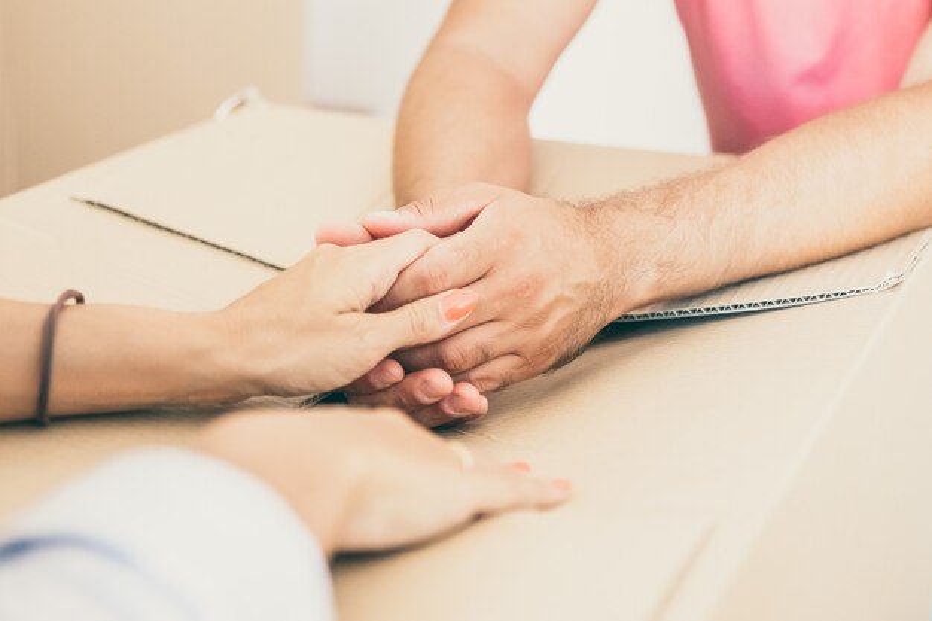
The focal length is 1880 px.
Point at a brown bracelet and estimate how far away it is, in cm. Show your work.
Pixel: (48, 353)
Edges: (37, 423), (66, 291)
Size in pixels = sqrt((66 - 37)**2 + (423 - 291)**2) = 135 px
Actual size ~ 6.3 cm
Depth = focal length * actual size / size in pixels = 1880 * 6.3 / 135 = 87.7 cm
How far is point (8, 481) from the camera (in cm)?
82.9
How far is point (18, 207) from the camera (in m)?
1.111
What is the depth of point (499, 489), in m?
0.785
